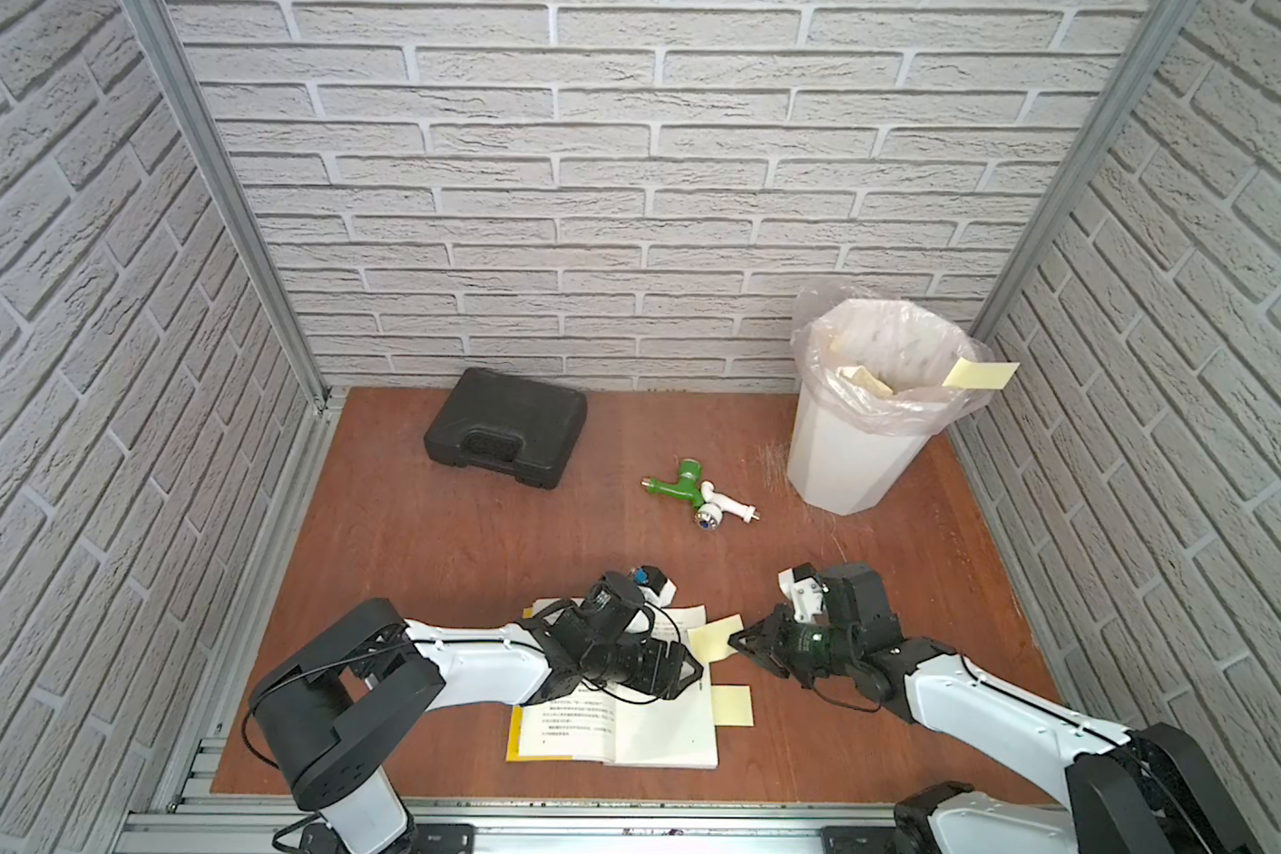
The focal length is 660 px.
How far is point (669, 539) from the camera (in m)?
1.04
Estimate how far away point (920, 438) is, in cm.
88.6
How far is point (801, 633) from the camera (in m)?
0.78
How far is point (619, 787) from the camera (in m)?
0.81
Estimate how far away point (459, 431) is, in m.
1.09
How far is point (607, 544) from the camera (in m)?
1.03
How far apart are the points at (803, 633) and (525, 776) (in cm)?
38.5
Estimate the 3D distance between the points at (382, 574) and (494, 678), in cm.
48.0
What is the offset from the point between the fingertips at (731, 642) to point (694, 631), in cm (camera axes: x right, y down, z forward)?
-4.5, -0.7, 2.8
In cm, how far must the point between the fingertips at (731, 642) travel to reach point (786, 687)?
10.2
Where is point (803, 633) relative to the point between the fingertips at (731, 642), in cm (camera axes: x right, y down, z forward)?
6.5, -3.7, -9.7
